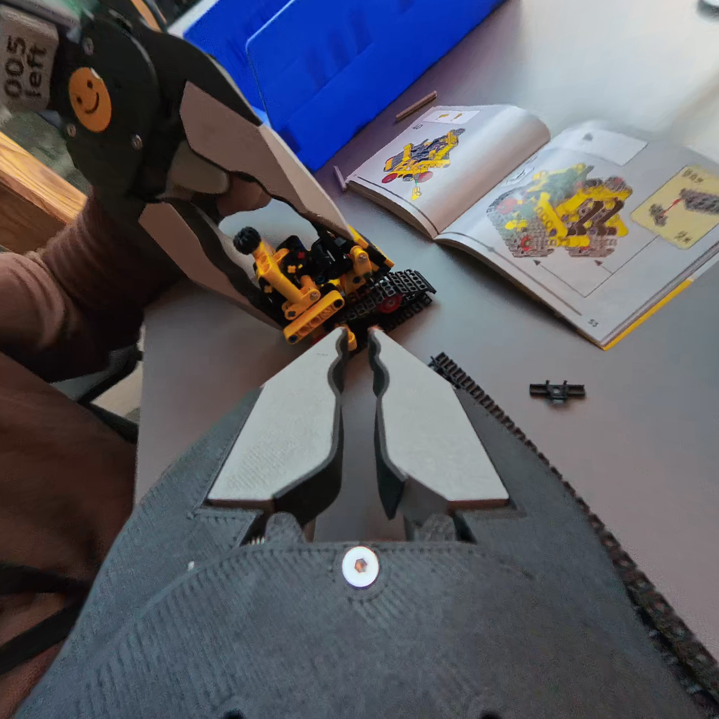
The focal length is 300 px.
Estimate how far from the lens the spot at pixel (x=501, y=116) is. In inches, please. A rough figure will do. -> Maybe 8in.
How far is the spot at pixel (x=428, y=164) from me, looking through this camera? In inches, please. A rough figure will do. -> Close to 9in.
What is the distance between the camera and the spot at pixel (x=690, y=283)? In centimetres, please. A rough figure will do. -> Close to 13cm.
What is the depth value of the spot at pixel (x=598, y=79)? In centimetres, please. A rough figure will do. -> 21cm from the camera.
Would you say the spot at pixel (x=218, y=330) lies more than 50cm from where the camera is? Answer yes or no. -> no
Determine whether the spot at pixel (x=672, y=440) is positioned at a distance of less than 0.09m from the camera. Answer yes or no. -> no
